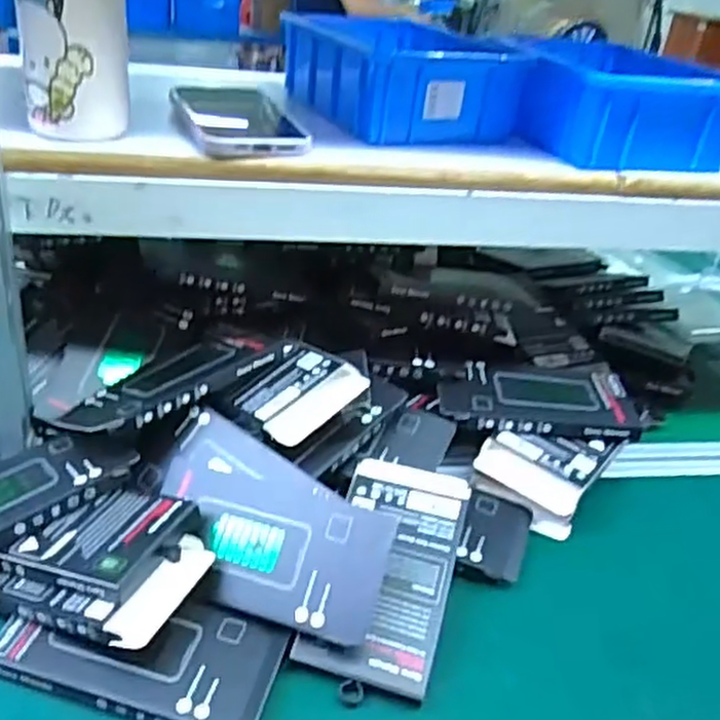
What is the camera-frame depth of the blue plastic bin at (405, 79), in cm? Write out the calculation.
Edges: (284, 68), (525, 83)
Physical size across the view ~ 19.4 cm
Size in pixels = sqrt((525 - 284)**2 + (83 - 68)**2) = 241 px
Focal length ~ 760 px
Distance from the camera = focal length * physical size / size in pixels = 760 * 19.4 / 241 = 61.2 cm
